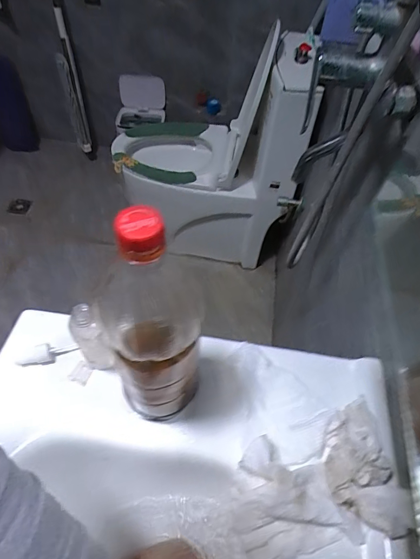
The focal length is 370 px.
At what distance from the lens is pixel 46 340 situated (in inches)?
18.40

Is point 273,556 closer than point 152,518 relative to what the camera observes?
Yes

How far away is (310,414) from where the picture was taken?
0.425 m

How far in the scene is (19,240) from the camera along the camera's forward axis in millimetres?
1631

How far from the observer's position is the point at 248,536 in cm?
37.5

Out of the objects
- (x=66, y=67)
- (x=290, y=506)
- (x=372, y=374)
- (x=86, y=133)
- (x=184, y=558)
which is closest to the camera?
(x=290, y=506)

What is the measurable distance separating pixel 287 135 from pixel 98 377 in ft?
3.073

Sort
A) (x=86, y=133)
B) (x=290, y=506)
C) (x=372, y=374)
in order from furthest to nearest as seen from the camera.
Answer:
(x=86, y=133) → (x=372, y=374) → (x=290, y=506)

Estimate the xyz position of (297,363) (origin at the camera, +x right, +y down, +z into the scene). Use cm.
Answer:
(11.2, 10.7, 47.3)

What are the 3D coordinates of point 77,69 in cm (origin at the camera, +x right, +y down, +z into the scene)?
(-48.1, -76.2, 134.7)

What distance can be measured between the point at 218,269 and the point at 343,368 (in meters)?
1.161

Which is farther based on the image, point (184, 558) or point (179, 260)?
point (179, 260)

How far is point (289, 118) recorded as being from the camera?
3.520 feet

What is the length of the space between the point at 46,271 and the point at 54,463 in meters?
1.279

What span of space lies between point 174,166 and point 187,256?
380 mm

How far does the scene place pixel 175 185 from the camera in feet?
4.160

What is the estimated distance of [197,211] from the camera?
1369 millimetres

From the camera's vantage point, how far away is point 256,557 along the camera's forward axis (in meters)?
0.371

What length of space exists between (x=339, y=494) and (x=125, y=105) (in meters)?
1.938

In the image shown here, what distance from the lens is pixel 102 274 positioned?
1578mm

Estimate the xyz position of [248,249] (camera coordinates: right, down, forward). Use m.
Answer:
(0.161, -0.125, 1.544)

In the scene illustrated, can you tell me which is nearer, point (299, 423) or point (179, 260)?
point (299, 423)

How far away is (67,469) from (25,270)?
51.44 inches
